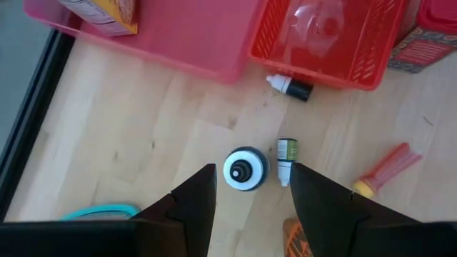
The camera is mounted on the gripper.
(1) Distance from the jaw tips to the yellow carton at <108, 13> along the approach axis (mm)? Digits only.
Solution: 181
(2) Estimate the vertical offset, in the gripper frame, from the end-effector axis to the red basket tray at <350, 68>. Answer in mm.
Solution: 35 up
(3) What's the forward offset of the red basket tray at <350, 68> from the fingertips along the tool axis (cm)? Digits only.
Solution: 15.4
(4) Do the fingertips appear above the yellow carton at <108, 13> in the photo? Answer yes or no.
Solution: No.
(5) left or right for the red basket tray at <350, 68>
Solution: right
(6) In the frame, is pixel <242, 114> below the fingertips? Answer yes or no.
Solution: No.
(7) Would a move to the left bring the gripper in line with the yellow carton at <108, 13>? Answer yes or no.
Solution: Yes.
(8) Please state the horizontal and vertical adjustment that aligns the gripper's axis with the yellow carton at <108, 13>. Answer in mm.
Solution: 143 left, then 90 up
